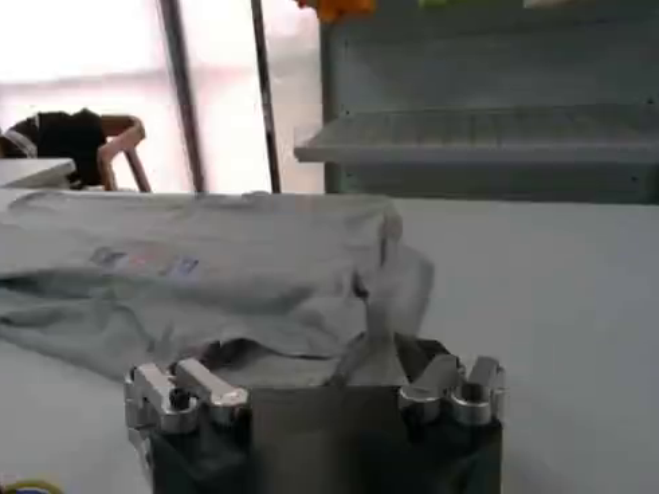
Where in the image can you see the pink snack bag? I don't see the pink snack bag anywhere in the frame.
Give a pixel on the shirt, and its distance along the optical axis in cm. [175, 270], 39.7 centimetres
